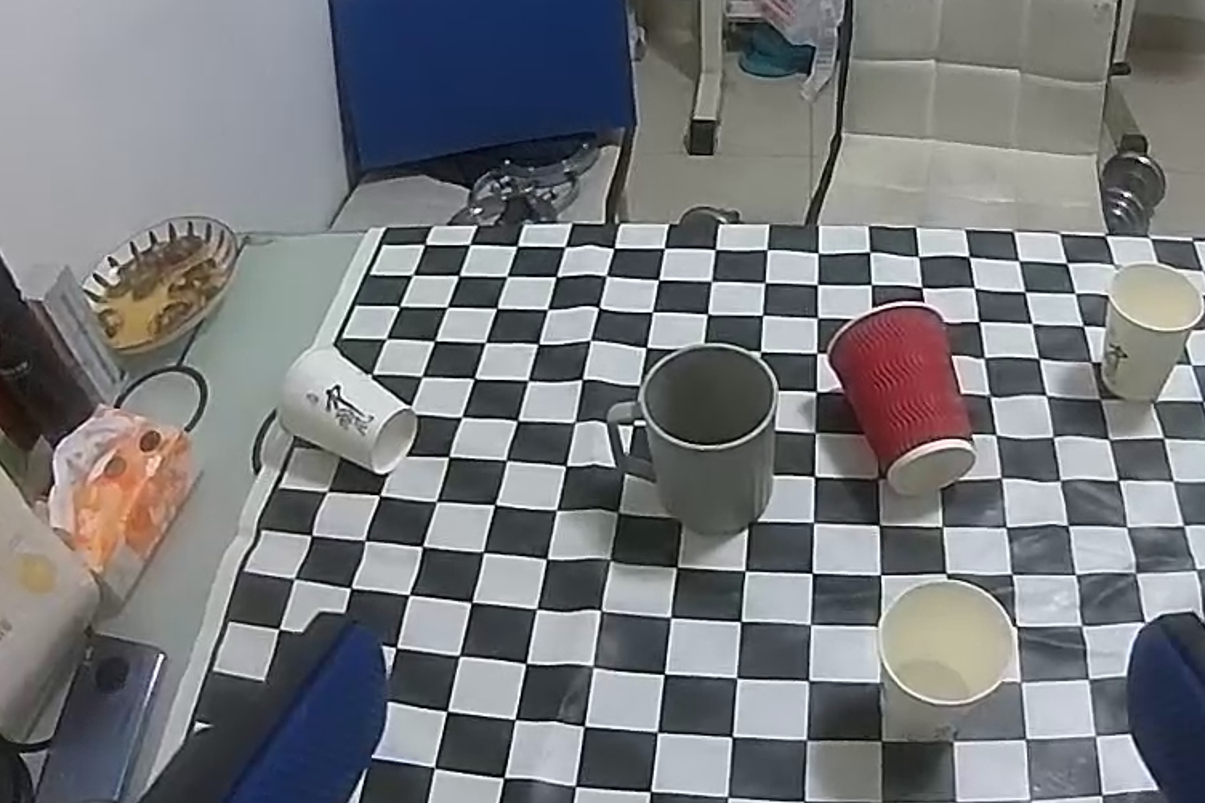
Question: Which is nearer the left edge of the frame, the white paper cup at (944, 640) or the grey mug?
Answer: the grey mug

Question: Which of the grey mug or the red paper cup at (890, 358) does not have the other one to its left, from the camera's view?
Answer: the grey mug

